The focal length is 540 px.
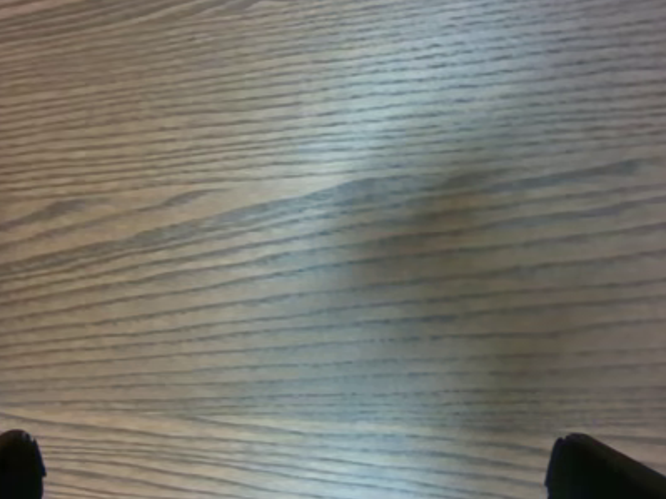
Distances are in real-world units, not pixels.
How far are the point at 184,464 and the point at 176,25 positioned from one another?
0.750 feet

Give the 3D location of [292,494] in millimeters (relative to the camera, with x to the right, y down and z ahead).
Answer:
(-22, 131, 284)

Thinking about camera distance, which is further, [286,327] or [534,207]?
[286,327]

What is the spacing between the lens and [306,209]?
256 millimetres

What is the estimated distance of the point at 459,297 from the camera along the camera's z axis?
0.251 m

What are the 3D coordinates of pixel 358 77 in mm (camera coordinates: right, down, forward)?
(11, -76, 241)

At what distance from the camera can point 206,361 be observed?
27.9cm

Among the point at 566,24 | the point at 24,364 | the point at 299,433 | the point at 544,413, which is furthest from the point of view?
the point at 24,364

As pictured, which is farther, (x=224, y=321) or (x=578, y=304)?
(x=224, y=321)

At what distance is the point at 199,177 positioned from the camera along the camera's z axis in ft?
0.858

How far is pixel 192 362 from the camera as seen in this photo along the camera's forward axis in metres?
0.280

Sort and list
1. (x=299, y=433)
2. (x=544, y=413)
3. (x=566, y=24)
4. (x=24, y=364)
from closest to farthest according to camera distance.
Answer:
(x=566, y=24)
(x=544, y=413)
(x=299, y=433)
(x=24, y=364)

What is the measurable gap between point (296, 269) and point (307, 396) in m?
0.066

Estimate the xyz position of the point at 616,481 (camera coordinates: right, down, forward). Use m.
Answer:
(0.040, 0.033, 0.078)

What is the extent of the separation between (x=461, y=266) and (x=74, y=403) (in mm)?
226

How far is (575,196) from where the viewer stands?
236 millimetres

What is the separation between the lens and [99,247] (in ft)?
0.910

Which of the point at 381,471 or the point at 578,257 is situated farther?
the point at 381,471

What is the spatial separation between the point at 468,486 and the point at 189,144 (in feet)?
0.707

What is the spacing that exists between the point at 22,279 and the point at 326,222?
6.91 inches

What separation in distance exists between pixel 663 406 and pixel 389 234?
0.463 feet

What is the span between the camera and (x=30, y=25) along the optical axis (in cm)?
26.2

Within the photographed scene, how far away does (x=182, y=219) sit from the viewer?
0.267 meters
